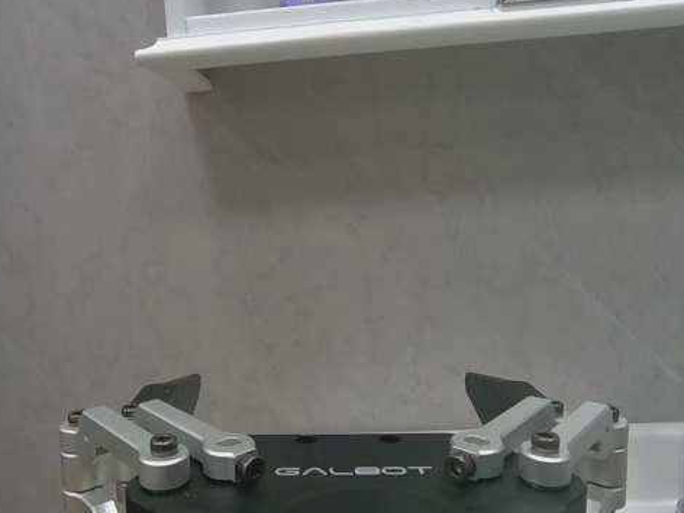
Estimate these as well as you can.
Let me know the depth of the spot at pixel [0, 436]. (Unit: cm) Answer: 62.2 cm.
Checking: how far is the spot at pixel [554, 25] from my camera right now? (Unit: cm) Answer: 45.0 cm.
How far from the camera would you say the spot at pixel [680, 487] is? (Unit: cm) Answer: 56.5 cm.
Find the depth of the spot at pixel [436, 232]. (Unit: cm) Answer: 58.2 cm.
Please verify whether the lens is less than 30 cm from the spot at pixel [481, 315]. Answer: No.
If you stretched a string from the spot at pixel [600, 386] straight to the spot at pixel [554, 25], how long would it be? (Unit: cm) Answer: 35.5 cm.
